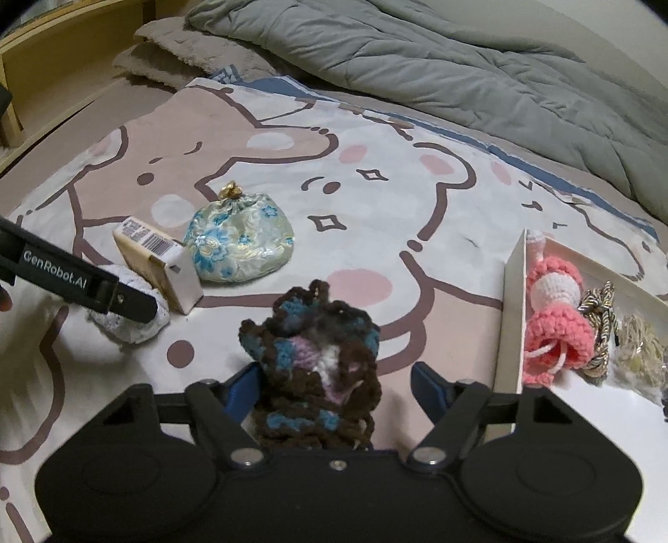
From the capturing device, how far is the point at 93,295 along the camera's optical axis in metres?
0.113

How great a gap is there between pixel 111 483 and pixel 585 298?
1.047ft

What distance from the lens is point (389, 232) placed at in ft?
0.919

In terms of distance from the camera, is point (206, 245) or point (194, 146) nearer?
point (206, 245)

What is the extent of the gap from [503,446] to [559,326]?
165 mm

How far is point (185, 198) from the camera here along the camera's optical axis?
11.75 inches

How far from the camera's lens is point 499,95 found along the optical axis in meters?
0.484

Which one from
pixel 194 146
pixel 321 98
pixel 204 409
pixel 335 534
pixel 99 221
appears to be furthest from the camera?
pixel 321 98

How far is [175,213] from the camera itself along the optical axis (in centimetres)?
28.1

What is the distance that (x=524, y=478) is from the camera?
0.043 meters

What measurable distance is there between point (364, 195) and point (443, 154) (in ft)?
0.527

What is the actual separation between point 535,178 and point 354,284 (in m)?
0.379

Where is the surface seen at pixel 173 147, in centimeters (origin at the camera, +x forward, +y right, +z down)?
(36.8, -24.2, -20.6)

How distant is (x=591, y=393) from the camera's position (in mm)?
188

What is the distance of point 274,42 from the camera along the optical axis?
1.599ft

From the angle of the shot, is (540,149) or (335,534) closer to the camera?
(335,534)

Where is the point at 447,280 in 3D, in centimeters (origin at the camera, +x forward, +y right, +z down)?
(25.4, 9.0, -0.8)

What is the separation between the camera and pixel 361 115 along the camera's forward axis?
416mm

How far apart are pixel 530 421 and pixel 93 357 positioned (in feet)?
0.862

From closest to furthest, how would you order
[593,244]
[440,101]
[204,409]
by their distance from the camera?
[204,409] → [593,244] → [440,101]

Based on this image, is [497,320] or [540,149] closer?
[497,320]

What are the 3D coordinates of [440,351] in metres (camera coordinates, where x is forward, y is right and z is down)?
(0.210, 0.070, 0.044)

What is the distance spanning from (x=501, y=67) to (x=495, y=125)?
287 millimetres
